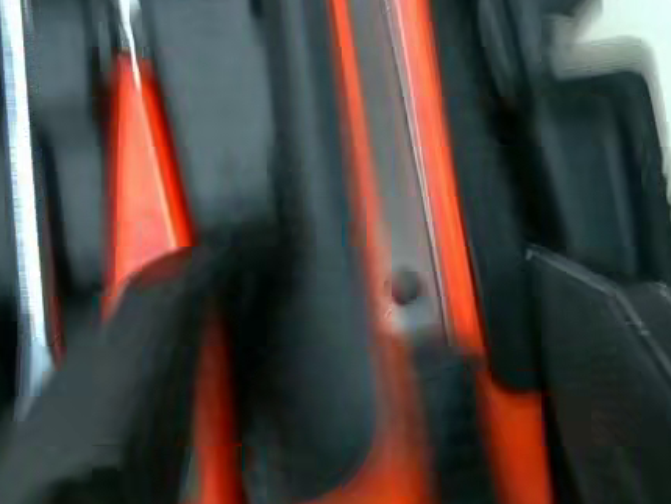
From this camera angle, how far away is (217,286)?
93 millimetres

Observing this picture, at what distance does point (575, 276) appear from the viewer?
0.08 metres

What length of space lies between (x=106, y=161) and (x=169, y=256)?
0.076 ft

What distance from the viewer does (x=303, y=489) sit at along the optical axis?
9.2cm

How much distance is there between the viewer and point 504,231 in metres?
0.10

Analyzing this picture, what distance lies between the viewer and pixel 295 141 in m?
0.10

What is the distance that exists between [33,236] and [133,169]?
2.0 centimetres

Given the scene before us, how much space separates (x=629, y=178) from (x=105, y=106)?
88mm

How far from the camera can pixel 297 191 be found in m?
0.10

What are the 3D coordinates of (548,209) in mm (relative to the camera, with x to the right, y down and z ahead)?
(34, -7, 98)

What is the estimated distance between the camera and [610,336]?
0.07 metres

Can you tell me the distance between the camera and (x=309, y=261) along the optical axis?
0.09 meters

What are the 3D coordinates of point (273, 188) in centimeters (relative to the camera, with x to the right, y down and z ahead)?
(-1.0, -1.1, 10.2)

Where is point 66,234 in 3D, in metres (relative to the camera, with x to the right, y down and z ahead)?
(-0.045, -0.003, 0.102)

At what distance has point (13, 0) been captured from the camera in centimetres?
10.5

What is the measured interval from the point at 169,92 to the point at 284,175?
2.6cm
